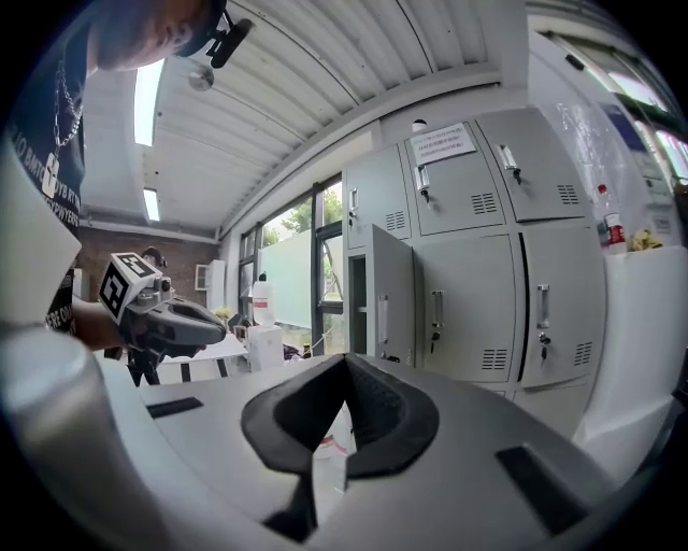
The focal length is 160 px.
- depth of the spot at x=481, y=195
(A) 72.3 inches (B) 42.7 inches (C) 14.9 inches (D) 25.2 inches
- (C)
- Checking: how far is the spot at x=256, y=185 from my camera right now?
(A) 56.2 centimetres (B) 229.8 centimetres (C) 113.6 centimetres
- (B)
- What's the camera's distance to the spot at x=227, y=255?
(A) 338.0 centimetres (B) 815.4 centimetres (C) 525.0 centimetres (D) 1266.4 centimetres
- (A)
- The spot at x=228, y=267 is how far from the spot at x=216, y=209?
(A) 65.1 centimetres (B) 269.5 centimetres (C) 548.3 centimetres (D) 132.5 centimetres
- (D)
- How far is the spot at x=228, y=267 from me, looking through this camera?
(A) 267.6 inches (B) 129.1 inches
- (B)
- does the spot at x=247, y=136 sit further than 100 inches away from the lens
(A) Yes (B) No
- (B)
